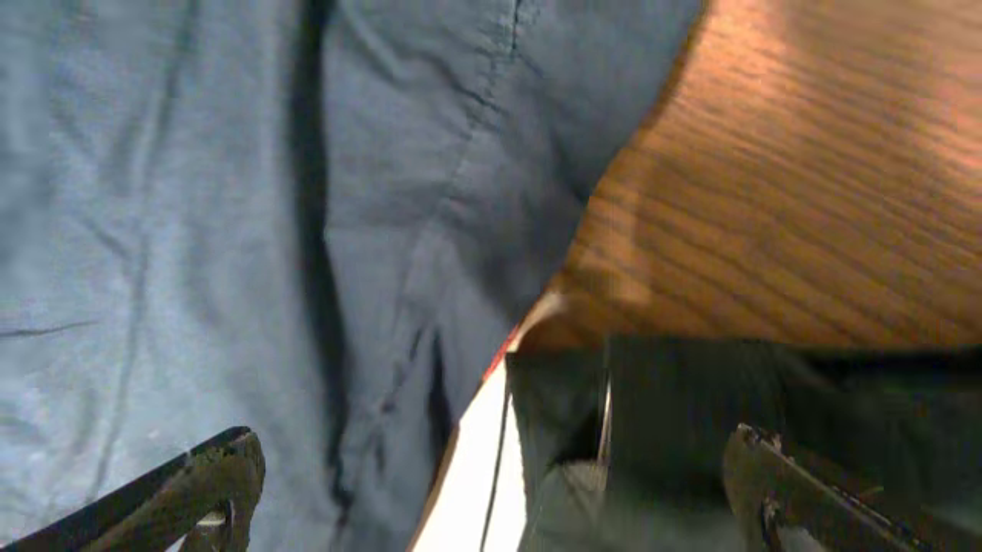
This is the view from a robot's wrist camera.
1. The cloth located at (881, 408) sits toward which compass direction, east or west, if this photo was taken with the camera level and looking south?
west
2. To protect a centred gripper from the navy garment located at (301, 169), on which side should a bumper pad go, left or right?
left
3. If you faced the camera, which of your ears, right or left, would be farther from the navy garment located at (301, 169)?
left
